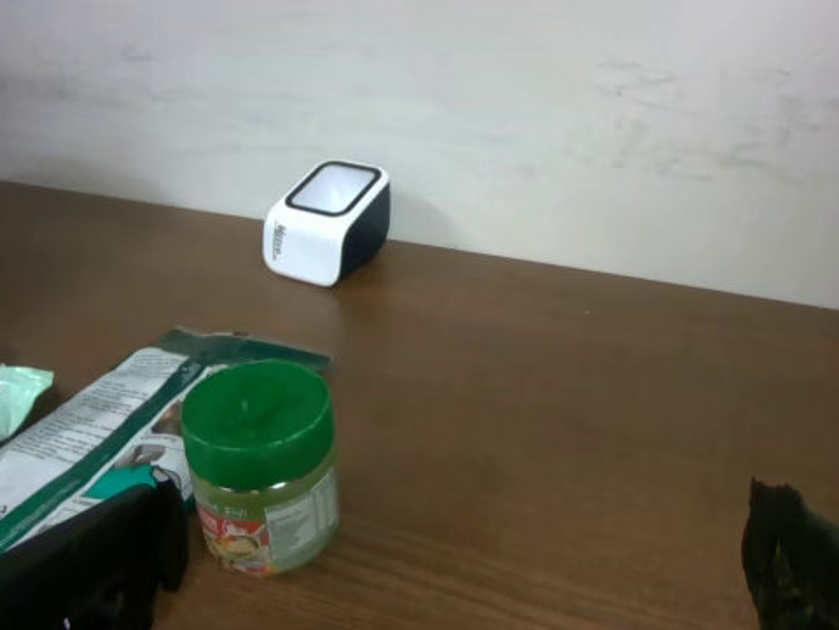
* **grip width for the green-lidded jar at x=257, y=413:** 2.4 inches
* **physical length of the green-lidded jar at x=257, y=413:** 3.9 inches
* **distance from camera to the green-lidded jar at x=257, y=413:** 9.9 inches
